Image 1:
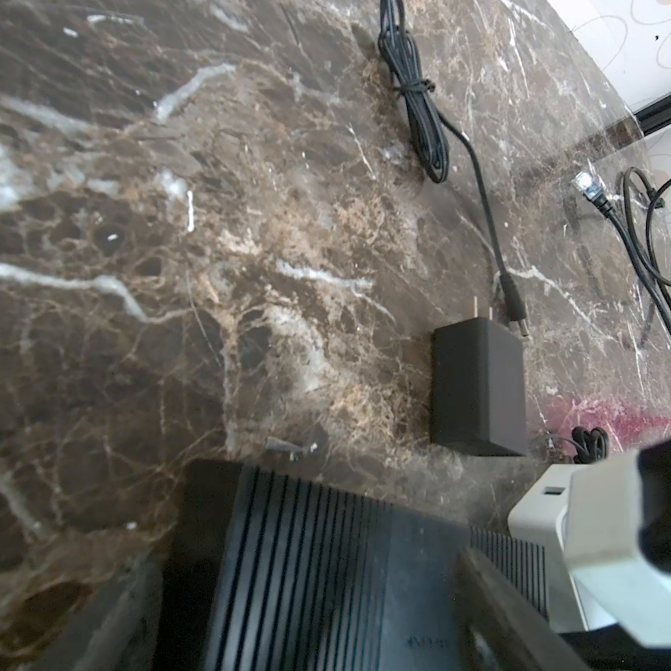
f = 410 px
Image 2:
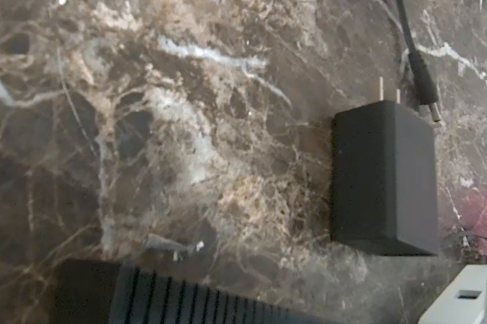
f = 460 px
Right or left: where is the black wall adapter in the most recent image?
right
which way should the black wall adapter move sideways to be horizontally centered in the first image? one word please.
left
